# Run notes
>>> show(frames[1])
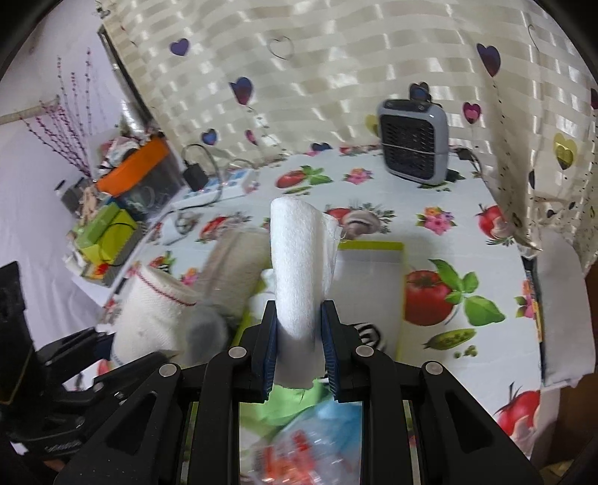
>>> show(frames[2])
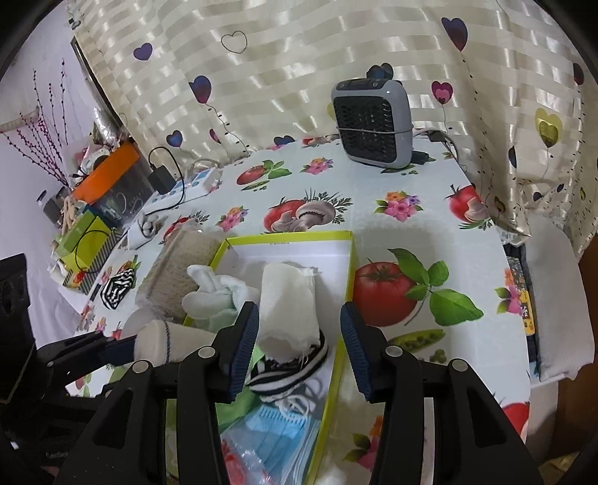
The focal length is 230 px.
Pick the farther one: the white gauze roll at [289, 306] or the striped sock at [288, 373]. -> white gauze roll
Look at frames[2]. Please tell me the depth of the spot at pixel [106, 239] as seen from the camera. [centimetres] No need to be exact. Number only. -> 50
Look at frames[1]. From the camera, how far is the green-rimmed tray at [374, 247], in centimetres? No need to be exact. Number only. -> 24
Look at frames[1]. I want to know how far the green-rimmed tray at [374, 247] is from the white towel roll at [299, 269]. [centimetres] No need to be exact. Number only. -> 16
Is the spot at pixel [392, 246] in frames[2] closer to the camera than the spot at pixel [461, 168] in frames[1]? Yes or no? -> yes
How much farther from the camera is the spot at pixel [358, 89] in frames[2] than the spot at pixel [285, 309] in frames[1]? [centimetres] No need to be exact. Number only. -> 13
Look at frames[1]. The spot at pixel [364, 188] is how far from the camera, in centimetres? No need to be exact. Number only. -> 36
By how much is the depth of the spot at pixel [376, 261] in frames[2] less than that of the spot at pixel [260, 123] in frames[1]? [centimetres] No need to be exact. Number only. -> 25
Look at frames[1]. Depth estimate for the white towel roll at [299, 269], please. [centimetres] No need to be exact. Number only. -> 11
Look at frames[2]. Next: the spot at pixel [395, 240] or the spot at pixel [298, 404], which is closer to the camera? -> spot at pixel [298, 404]
